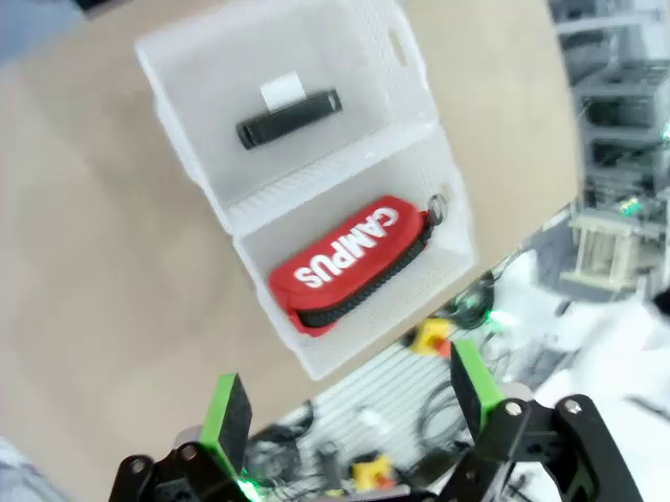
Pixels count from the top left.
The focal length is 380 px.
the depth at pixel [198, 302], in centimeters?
43.5 centimeters
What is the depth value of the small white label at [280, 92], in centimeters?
41.5 centimeters
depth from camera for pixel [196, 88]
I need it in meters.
0.370 meters
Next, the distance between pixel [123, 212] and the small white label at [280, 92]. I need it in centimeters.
22.5 centimeters
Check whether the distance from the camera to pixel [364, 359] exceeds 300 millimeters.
yes
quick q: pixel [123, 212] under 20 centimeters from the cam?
no
